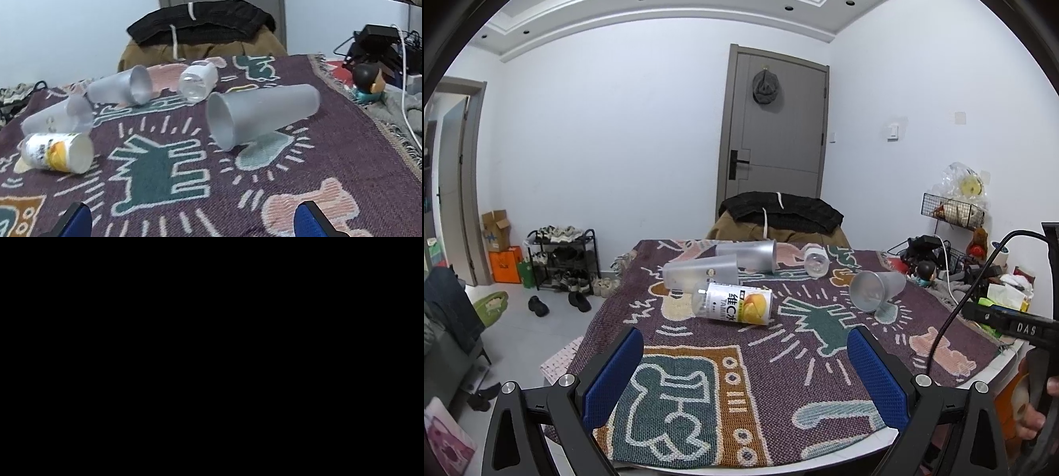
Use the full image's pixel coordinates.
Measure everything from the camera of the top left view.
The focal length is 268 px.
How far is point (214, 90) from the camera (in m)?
0.586
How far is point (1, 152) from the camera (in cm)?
46.9
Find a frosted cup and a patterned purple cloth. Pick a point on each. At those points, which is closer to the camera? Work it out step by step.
Frosted cup: at (262, 113), depth ≈ 36.7 cm
Patterned purple cloth: at (188, 223), depth ≈ 29.2 cm
Comparison: 29.2 < 36.7
Answer: patterned purple cloth
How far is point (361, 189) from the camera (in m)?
0.280
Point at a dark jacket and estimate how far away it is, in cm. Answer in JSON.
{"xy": [201, 24], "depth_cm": 82.8}
